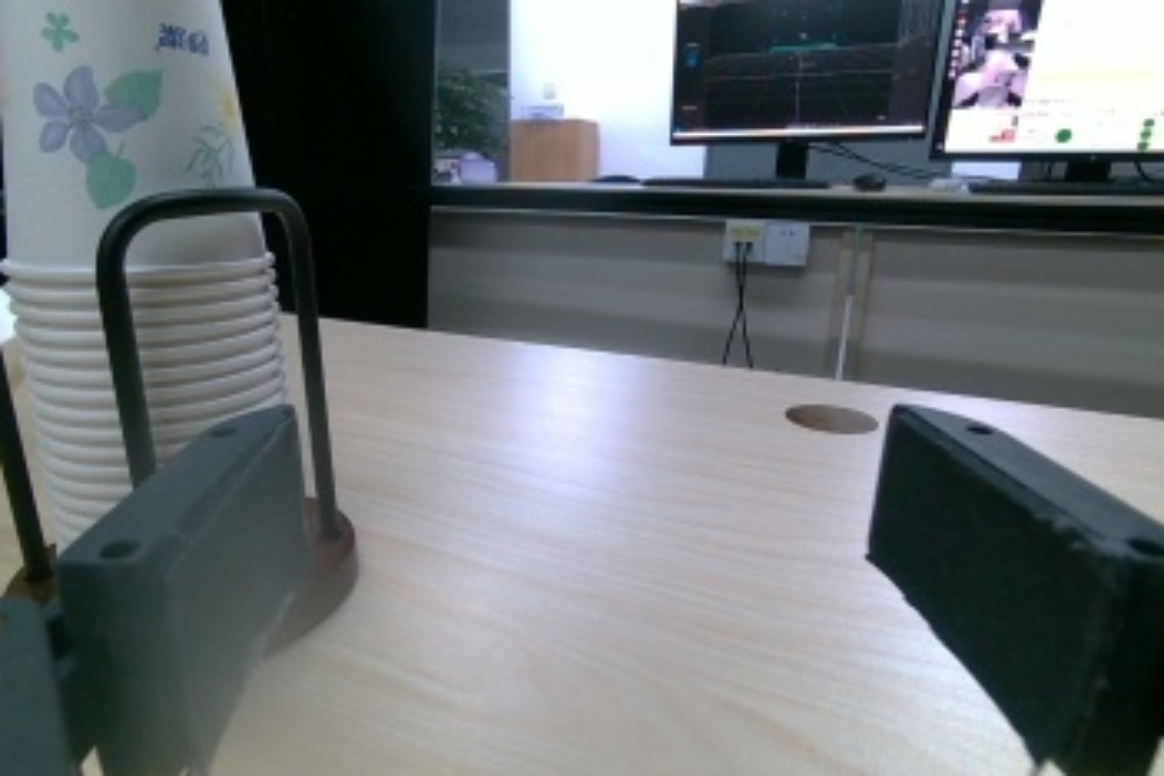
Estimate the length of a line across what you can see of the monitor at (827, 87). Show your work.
Real size ~ 55.9 cm
Edge pixels: (674, 87), (930, 87)
Apparent size = 930 - 674 = 256 px
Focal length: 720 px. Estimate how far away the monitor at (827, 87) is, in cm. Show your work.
Depth = focal length * real size / apparent size = 720 * 55.9 / 256 = 157.2 cm
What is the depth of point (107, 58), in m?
0.175
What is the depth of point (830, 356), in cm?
147.4
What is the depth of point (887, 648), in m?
0.211
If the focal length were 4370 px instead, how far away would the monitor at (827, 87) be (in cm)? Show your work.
Depth = focal length * real size / apparent size = 4370 * 55.9 / 256 = 954.2 cm
